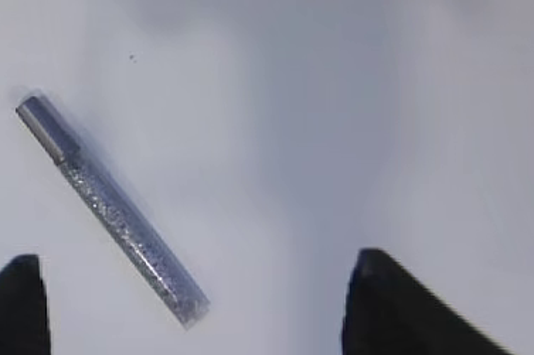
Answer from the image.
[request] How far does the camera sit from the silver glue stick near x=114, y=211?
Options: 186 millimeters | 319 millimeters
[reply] 319 millimeters
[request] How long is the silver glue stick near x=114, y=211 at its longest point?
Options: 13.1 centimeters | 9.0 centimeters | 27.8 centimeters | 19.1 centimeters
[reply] 13.1 centimeters
